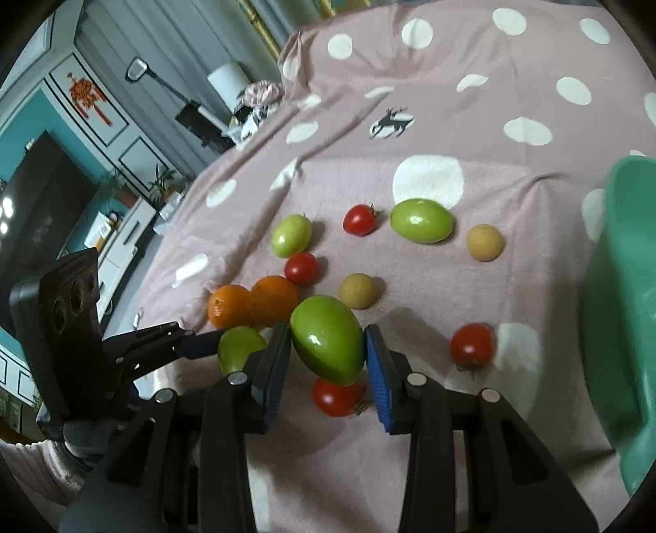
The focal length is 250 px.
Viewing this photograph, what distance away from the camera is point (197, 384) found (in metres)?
0.171

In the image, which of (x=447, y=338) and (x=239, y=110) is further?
(x=239, y=110)

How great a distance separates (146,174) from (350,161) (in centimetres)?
248.1

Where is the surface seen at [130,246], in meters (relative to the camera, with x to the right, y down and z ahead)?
(-1.659, -0.181, 1.616)

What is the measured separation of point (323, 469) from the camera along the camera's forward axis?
11.9 cm

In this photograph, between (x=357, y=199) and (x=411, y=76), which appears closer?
(x=357, y=199)

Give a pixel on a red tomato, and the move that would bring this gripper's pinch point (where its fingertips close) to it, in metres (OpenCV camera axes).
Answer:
[336, 398], offset (0.003, 0.039, 0.004)

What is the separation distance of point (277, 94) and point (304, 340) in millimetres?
774

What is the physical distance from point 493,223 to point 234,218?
33.7cm

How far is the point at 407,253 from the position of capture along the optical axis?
0.198m

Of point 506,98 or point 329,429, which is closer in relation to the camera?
point 329,429

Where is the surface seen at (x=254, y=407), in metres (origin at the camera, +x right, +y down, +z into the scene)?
(-0.024, 0.044, 0.068)

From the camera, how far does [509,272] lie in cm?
14.0

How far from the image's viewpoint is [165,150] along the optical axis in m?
1.851

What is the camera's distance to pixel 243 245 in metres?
0.263

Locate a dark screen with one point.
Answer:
(45, 205)

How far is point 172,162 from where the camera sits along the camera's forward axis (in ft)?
6.499

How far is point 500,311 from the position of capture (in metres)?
0.132

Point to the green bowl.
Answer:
(615, 308)

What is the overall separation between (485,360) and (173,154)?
8.532 feet
